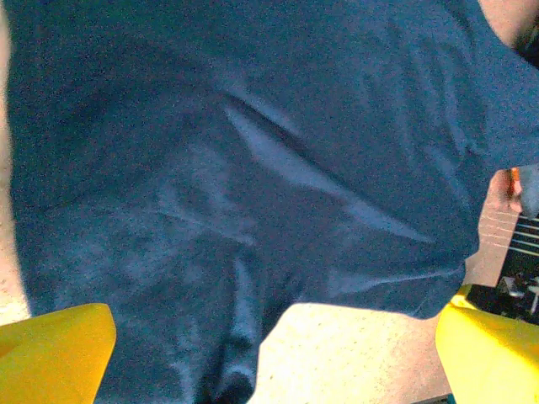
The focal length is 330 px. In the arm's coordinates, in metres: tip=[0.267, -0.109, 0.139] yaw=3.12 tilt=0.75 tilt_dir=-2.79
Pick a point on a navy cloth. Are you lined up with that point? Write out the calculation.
Navy cloth: at (229, 162)
Spot straight below the gripper: (131, 225)
Offset right in the image ≈ 0.064 m
Offset up in the image ≈ 0.032 m
Image right, in the arm's axes = (cos(yaw), sin(yaw)) = (cos(3.12), sin(3.12)) = (-1.000, 0.022)
Image up, in the arm's axes = (-sin(yaw), cos(yaw)) = (-0.022, -1.000)
Move = offset right × image right + offset up × image up = 0.064 × (-1.000, 0.022) + 0.032 × (-0.022, -1.000) = (-0.065, -0.031) m
Target = tip + move = (0.267, -0.109) + (-0.065, -0.031) = (0.202, -0.140) m
Length of the move = √((-0.065)² + (-0.031)²) = 0.072 m
Lined up (within 0.02 m)? 0.072 ≥ 0.02, so no
